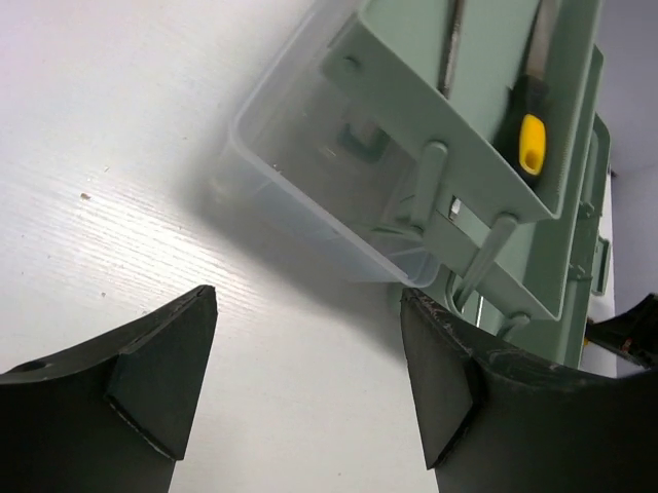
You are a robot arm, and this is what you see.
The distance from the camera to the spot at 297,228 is 38.1 cm.
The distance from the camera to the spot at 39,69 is 31.8 cm.
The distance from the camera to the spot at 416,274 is 36.5 cm.
